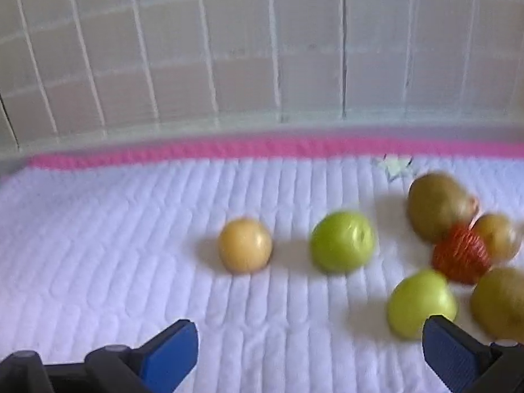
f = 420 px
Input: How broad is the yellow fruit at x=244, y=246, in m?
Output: Approx. 0.04 m.
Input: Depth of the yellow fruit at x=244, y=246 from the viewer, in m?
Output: Approx. 0.32 m.
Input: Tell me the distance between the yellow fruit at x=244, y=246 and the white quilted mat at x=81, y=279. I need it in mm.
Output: Approx. 139 mm.
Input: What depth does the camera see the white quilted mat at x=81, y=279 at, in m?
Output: Approx. 0.30 m.
